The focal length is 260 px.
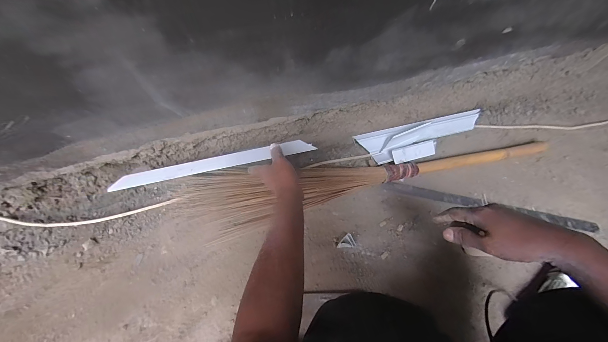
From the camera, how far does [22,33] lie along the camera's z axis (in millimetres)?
311

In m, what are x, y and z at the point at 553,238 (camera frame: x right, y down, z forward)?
(0.318, 0.087, 0.329)

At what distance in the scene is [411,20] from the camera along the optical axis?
0.465 metres

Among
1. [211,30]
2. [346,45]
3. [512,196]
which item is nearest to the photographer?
[211,30]

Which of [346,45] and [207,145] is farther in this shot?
[207,145]

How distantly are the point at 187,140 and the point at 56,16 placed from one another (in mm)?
298

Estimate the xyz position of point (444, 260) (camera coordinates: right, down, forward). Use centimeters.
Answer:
(36.9, 23.3, 67.6)

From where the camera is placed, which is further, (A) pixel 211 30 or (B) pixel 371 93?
(B) pixel 371 93

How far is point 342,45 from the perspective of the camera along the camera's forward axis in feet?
1.535

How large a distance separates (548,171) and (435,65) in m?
0.530

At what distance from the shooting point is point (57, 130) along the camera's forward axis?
450 millimetres

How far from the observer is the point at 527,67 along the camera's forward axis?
0.739 m

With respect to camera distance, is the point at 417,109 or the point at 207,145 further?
the point at 417,109

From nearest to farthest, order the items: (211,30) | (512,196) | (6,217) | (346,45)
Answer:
(211,30), (346,45), (6,217), (512,196)

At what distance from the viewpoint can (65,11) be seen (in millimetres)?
301

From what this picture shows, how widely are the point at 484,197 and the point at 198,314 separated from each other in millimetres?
831

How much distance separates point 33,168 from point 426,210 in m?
0.911

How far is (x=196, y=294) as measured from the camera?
631mm

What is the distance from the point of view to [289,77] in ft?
1.636

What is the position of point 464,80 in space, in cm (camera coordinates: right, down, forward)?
(43.9, -24.7, 70.5)

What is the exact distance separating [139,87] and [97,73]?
0.177ft

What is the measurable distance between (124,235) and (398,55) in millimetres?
793

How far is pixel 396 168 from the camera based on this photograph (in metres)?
0.725
